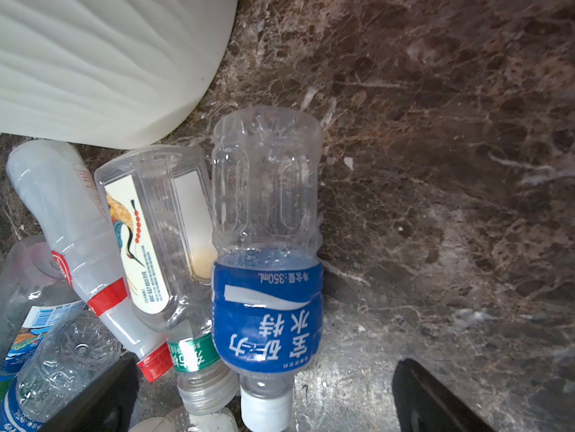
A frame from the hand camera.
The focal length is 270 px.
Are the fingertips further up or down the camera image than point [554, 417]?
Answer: up
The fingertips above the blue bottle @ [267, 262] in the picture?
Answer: no
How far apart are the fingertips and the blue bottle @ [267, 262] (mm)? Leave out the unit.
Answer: 47
